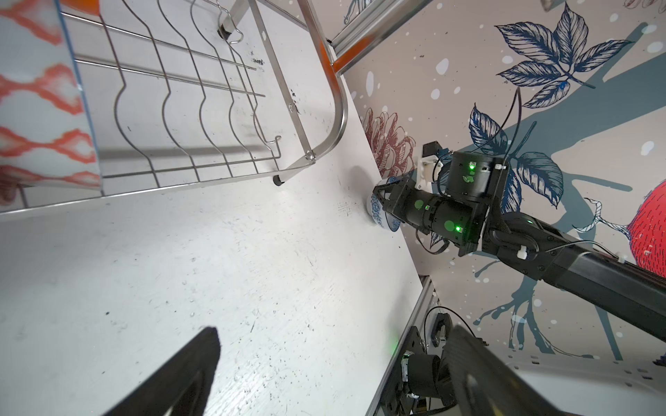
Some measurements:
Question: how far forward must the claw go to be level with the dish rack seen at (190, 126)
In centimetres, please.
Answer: Roughly 23 centimetres ahead of the tips.

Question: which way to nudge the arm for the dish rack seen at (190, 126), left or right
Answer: I'd say left.

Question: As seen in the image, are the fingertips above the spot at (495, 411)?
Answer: Yes.

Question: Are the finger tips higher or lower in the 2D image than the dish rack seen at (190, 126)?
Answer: The finger tips are lower in the 2D image.

